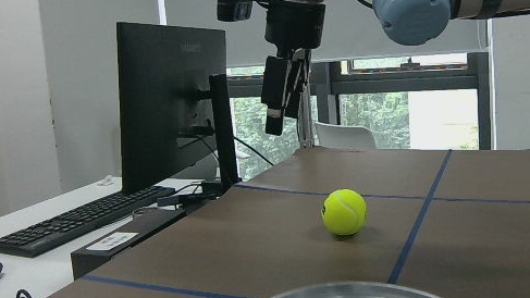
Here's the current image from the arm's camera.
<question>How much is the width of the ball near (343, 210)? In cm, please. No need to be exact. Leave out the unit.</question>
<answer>7</answer>
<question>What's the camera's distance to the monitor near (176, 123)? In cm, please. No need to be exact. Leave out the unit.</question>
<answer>109</answer>
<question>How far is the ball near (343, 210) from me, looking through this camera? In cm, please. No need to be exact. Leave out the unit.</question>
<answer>73</answer>
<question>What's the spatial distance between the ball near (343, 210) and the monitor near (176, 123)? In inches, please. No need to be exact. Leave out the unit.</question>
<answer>20</answer>
